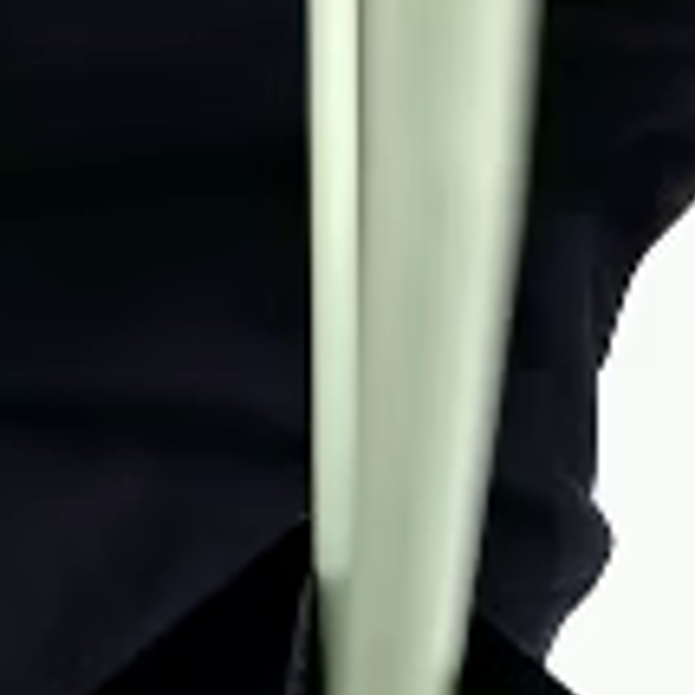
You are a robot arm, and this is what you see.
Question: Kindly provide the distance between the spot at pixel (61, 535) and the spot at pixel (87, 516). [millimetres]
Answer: 5 mm

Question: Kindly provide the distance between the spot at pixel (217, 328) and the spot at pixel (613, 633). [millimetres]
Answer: 118 mm

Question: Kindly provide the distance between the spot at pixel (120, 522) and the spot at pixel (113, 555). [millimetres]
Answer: 5 mm

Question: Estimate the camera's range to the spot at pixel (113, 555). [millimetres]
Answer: 249 mm

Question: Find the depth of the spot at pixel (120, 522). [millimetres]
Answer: 249 mm

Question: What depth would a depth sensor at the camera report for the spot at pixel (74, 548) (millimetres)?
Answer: 248 mm

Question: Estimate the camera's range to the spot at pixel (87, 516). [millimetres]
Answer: 248 mm

